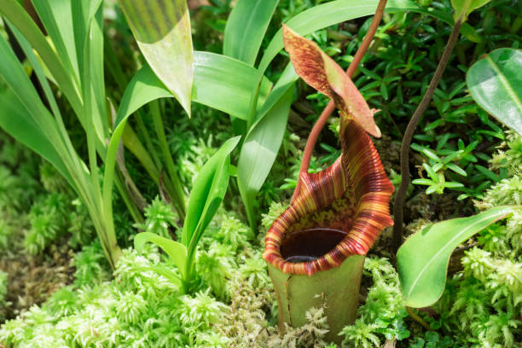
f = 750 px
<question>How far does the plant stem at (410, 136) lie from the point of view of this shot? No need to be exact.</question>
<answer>46cm</answer>
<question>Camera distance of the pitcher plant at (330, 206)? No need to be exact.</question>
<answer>48cm</answer>
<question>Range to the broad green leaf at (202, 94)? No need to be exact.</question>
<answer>53cm</answer>
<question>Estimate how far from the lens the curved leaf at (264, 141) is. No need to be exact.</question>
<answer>54cm</answer>
